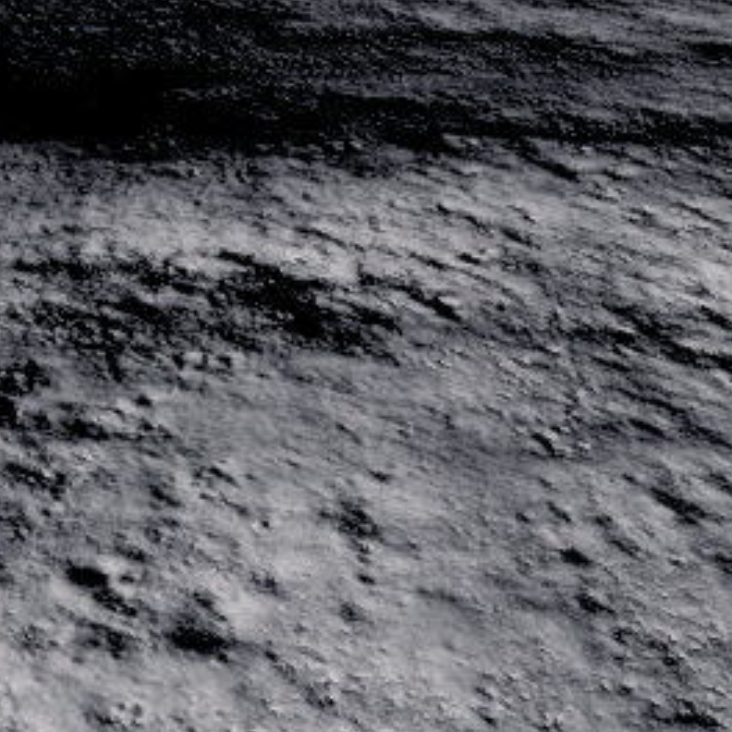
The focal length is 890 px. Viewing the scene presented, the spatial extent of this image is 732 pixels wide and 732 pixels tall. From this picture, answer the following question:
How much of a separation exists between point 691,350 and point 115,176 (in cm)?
2451

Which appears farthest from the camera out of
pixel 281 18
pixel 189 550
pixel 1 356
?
pixel 281 18

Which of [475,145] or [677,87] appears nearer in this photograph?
[475,145]

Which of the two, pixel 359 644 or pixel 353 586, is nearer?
pixel 359 644

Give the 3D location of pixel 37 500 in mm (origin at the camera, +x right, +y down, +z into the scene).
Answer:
(-4899, 2167, 14785)

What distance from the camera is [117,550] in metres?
13.2

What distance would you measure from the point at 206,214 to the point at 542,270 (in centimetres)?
1207

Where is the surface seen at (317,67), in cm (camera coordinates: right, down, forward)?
(-189, -1439, 4699)

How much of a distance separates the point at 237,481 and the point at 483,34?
43518 millimetres

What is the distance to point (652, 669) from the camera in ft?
32.0

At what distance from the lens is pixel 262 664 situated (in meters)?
10.6

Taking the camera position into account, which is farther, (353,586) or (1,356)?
(1,356)

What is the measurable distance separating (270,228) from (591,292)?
35.9 ft

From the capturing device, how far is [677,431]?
15.0 meters

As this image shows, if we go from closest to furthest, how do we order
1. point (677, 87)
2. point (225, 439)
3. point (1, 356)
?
1. point (225, 439)
2. point (1, 356)
3. point (677, 87)

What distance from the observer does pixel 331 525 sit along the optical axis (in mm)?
13314

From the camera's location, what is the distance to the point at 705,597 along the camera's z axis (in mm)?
10870

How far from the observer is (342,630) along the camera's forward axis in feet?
36.2

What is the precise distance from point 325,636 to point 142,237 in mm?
20031

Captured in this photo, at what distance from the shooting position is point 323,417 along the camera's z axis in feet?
54.6

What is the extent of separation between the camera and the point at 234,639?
11.1 m

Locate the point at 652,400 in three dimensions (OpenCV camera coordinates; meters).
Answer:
(5.45, 0.65, 16.17)

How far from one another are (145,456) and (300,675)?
655 centimetres
